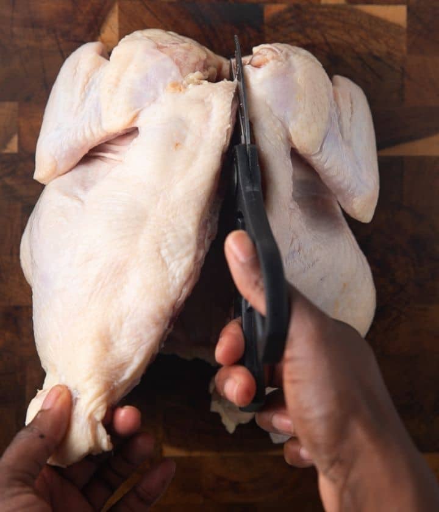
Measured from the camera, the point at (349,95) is 63.3 cm away.
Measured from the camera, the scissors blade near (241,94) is 55.8 cm away.
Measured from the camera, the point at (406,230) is 71.5 cm away.
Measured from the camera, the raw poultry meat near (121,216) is 53.2 cm away.
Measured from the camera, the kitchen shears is 46.4 cm away.
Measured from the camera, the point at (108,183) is 54.8 cm away.
